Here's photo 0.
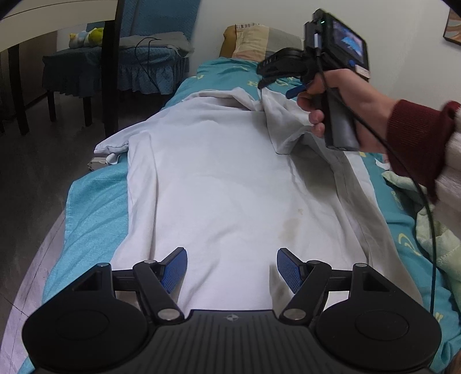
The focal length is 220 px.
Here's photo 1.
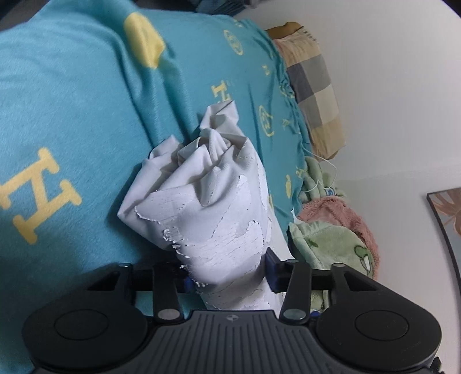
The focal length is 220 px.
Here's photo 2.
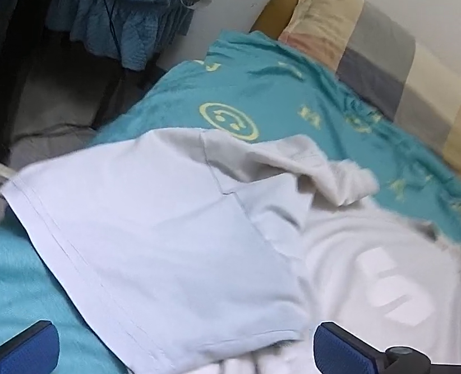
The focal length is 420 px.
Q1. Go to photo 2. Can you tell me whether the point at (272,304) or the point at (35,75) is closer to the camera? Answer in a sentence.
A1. Checking the point at (272,304) against the point at (35,75), the one with less depth is the point at (272,304).

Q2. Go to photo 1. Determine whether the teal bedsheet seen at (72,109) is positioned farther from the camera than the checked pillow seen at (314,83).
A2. No.

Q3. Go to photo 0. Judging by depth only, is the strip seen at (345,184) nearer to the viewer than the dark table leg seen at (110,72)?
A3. Yes.

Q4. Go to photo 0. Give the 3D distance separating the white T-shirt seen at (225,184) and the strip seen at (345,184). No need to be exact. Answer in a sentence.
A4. The distance from the white T-shirt seen at (225,184) to the strip seen at (345,184) is 18 cm.

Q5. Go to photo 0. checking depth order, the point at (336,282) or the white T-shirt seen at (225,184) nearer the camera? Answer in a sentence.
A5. Looking at the point at (336,282) and the white T-shirt seen at (225,184), the camera sits closer to the point at (336,282).

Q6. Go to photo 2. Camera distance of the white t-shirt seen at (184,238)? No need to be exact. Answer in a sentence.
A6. The camera sees the white t-shirt seen at (184,238) at a depth of 27 cm.

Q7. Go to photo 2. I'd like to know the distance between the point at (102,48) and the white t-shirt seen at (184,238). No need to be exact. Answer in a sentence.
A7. The distance of the point at (102,48) from the white t-shirt seen at (184,238) is about 77 cm.

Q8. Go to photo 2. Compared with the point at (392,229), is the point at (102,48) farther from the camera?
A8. Yes.

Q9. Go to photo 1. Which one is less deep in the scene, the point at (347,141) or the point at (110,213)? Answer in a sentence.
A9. Comparing the point at (347,141) and the point at (110,213), the smaller distance from the camera belongs to the point at (110,213).

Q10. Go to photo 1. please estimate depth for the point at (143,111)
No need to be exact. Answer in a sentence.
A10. The image puts the point at (143,111) at a depth of 16 cm.

